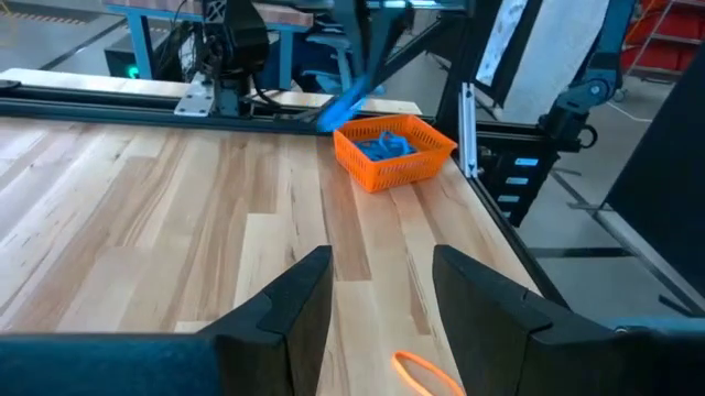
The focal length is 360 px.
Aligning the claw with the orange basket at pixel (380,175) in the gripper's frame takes 2.2 cm to the right and 7.2 cm down.
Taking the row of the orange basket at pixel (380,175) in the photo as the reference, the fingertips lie below it.
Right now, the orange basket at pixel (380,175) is 36.0 cm from the gripper tips.
